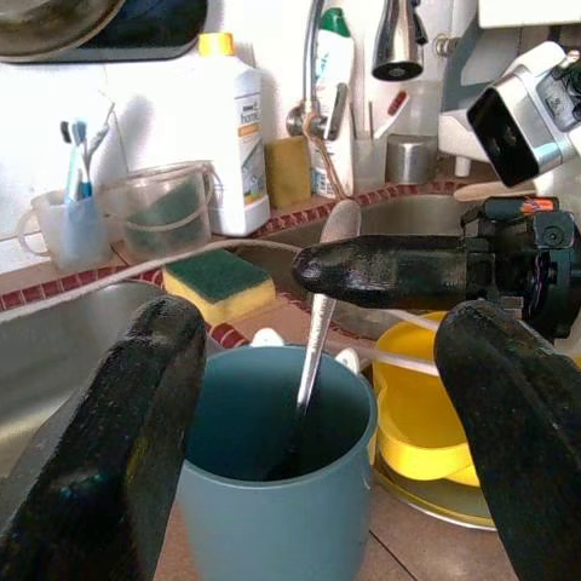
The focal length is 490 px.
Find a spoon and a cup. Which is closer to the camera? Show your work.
Spoon: pixel (343, 224), depth ≈ 20.8 cm
Cup: pixel (73, 229), depth ≈ 51.6 cm
Comparison: 20.8 < 51.6
Closer to the camera: spoon
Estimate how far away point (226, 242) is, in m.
0.570
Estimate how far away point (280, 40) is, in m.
0.649
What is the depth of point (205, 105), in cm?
54.3
